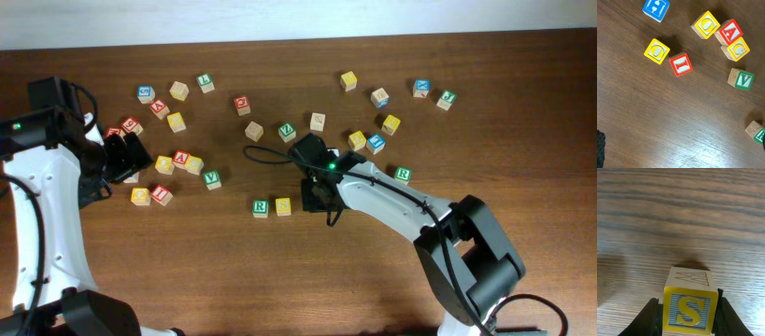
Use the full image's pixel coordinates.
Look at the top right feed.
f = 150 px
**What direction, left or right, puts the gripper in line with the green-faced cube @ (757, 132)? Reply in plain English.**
Relative to the gripper, the green-faced cube @ (757, 132) is on the right.

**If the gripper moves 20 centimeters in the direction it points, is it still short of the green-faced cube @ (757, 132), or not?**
no

